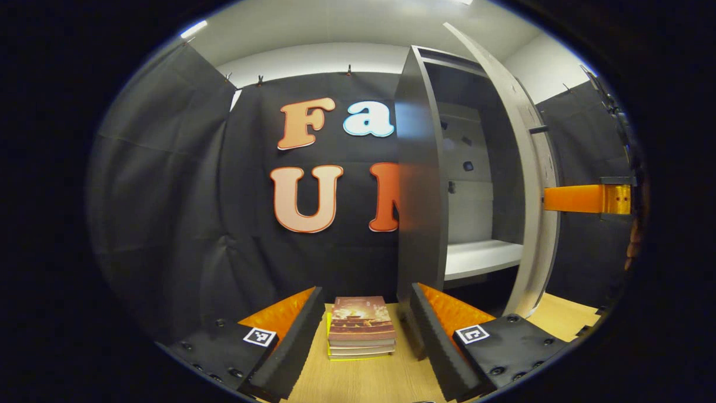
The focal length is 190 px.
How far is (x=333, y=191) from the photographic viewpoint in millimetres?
758

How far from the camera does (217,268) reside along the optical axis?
613 millimetres

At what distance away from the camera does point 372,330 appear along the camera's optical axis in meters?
0.382

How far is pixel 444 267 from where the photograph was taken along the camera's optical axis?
284 millimetres

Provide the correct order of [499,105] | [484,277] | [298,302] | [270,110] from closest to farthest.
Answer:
[298,302] < [499,105] < [484,277] < [270,110]

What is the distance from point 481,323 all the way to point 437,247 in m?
0.247

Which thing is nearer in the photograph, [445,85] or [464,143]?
[445,85]

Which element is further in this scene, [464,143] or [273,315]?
[464,143]

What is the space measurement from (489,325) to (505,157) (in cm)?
66.9

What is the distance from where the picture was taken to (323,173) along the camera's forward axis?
2.509 feet

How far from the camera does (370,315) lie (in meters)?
0.465

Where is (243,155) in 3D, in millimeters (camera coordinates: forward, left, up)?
(779, 568, 257)

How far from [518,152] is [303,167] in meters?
0.834

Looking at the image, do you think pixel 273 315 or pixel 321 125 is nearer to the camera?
pixel 273 315

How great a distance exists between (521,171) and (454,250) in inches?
14.34

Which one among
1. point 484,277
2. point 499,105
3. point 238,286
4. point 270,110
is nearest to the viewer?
point 499,105

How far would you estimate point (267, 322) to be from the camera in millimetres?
80

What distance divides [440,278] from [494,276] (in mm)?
446

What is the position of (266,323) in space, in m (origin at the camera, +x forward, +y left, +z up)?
(0.077, 0.054, -0.080)

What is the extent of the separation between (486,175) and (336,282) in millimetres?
790

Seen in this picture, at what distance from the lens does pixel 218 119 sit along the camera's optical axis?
2.303ft

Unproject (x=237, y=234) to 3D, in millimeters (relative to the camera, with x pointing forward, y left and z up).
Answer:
(736, 561, -171)

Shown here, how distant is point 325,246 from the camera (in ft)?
2.444
